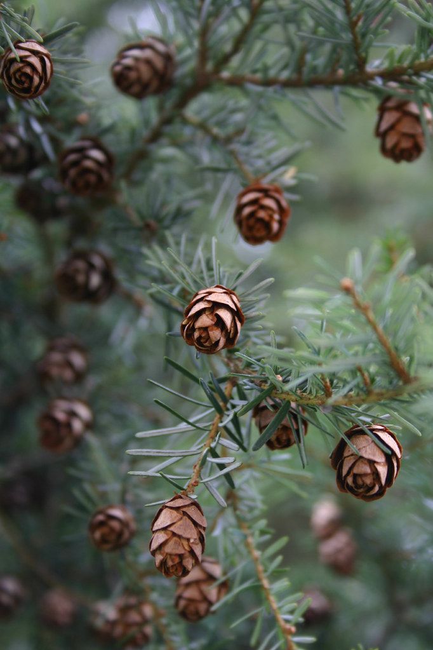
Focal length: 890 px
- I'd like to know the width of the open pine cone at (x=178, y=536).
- I'd say 1.4 cm.
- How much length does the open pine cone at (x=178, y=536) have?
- 2.1 cm or so.
